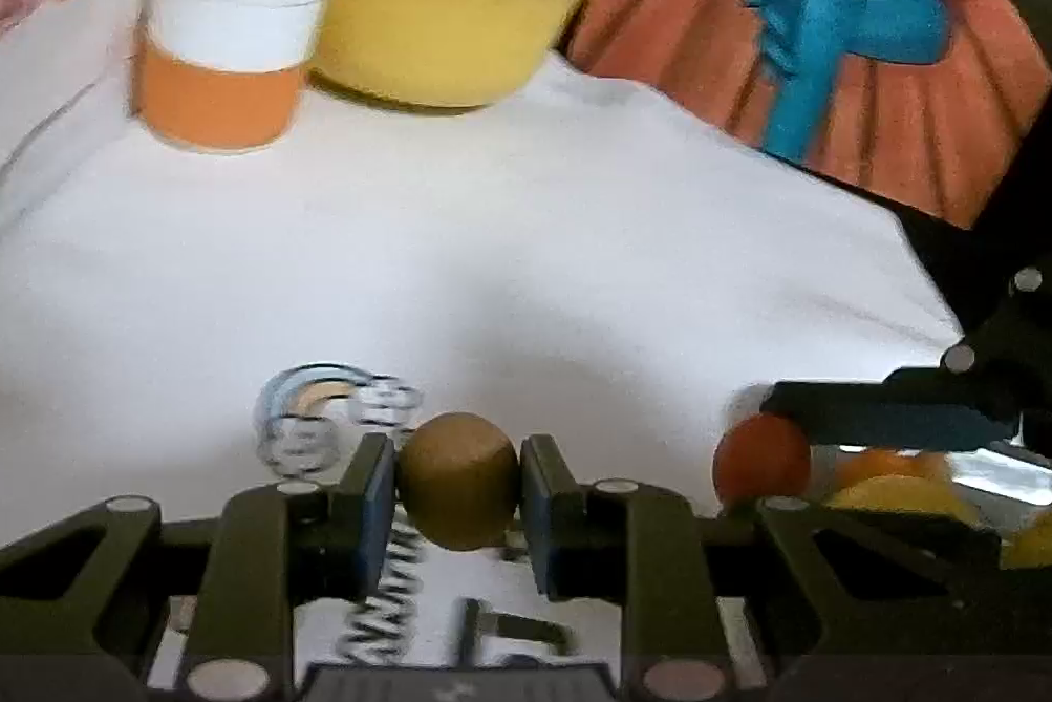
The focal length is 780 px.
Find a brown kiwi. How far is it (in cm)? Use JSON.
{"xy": [457, 479], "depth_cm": 14.9}
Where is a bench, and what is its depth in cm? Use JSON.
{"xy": [450, 251], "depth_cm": 33.0}
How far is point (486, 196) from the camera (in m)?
0.38
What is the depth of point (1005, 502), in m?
0.28
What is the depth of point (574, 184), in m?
0.42
